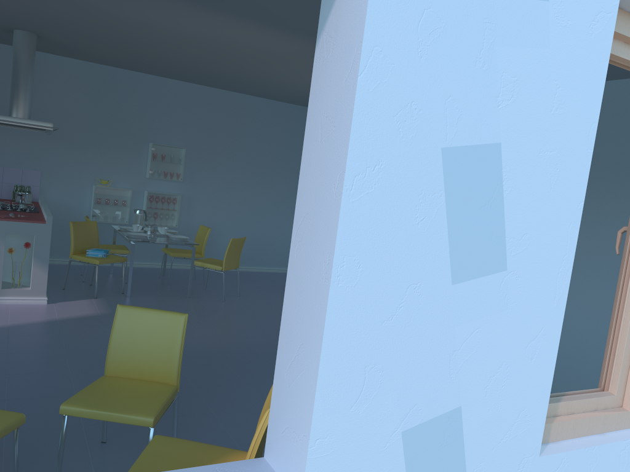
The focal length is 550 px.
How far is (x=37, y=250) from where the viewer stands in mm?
4857

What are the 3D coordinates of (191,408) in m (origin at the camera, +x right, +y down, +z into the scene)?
(-0.73, 1.01, 3.19)

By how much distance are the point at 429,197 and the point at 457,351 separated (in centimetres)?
39

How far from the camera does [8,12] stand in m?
4.66

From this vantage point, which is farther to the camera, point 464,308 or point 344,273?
point 464,308

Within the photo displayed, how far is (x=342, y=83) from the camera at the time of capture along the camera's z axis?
1129 mm

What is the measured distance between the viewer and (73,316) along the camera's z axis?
15.3 ft

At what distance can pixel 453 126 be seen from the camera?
1.21 metres

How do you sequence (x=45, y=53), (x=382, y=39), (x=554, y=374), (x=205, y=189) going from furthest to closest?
(x=205, y=189)
(x=45, y=53)
(x=554, y=374)
(x=382, y=39)

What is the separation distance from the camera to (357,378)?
1186 millimetres

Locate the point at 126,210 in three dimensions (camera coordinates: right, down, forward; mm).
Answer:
(-2389, -323, 6912)

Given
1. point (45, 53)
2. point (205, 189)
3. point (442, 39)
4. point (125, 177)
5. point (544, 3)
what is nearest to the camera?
point (442, 39)

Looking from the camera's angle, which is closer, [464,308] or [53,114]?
[464,308]

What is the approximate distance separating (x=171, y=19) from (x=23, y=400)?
9.44ft

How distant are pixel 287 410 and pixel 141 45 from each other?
4.90 m

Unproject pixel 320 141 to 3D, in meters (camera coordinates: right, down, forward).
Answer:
(0.01, -0.21, 1.20)

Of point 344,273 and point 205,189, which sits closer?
point 344,273

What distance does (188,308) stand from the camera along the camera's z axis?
546 cm

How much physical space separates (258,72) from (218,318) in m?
2.65

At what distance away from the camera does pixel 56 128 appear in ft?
17.2

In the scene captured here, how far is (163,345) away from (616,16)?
7.17ft

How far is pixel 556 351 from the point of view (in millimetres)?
1501

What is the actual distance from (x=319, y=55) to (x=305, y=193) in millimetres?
311
